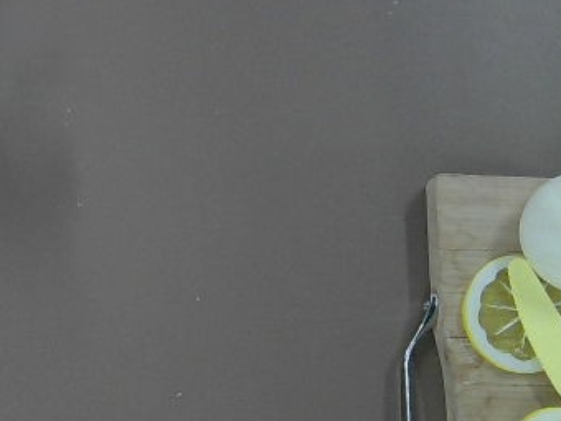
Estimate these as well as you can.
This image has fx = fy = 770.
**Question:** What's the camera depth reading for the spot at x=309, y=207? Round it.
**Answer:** It's roughly 0.41 m from the lens.

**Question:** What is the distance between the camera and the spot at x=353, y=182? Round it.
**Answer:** About 0.42 m.

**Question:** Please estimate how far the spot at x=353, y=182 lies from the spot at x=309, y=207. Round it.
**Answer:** That's roughly 0.03 m.

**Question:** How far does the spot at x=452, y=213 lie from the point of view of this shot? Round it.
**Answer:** 0.40 m.

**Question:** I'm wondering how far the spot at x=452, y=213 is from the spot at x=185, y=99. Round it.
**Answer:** Looks like 0.15 m.

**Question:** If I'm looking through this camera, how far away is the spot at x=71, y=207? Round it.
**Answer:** Roughly 0.39 m from the viewpoint.

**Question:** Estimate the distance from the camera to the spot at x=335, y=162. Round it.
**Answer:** Roughly 0.42 m from the viewpoint.

